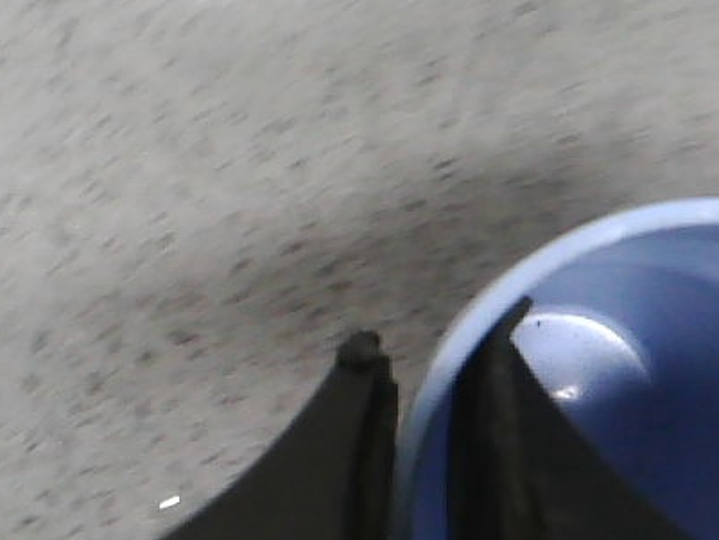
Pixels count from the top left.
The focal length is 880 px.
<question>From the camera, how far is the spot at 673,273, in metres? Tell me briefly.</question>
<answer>The estimated depth of the spot at 673,273 from the camera is 0.155 m.</answer>
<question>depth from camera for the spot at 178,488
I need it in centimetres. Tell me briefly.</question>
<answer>The camera is separated from the spot at 178,488 by 23.2 cm.</answer>
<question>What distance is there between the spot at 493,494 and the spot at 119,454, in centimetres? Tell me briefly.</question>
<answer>distance from the spot at 493,494 to the spot at 119,454 is roughly 16.5 cm</answer>
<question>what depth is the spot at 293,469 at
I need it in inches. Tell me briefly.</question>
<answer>The camera sees the spot at 293,469 at a depth of 3.4 in.</answer>
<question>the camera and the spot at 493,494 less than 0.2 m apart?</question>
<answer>Yes</answer>
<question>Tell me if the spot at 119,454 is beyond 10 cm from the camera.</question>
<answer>Yes</answer>
